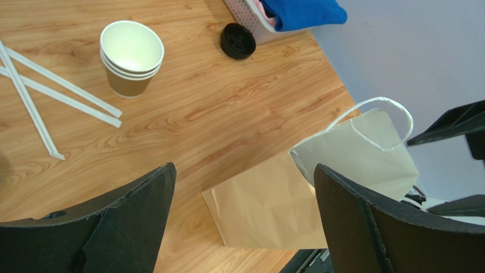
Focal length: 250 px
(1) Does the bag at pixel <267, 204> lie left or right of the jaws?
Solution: Hmm, right.
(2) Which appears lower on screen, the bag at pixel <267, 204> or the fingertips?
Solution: In the picture, the bag at pixel <267, 204> appears lower than the fingertips.
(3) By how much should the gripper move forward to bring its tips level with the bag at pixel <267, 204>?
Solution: 2.1 in from the fingertips.
